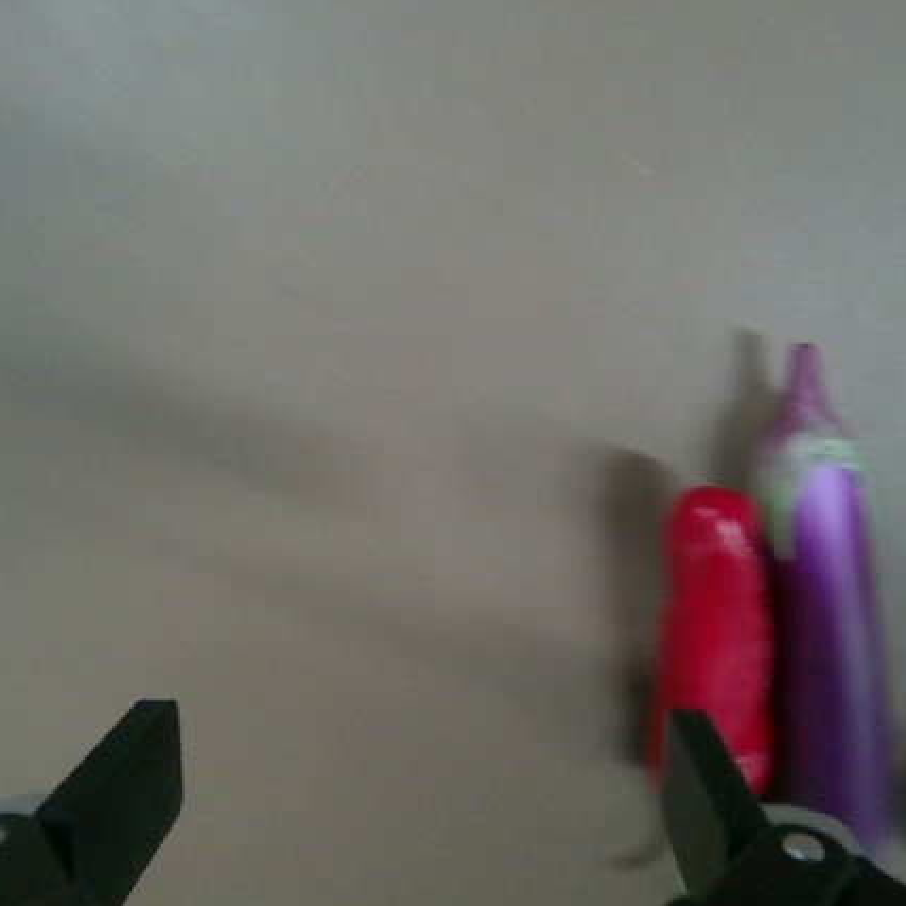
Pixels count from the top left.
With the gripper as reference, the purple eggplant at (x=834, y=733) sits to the right.
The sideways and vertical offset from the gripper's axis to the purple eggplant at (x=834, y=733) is 14.1 cm to the right and 5.3 cm down.
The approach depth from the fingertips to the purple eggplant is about 12.9 cm.
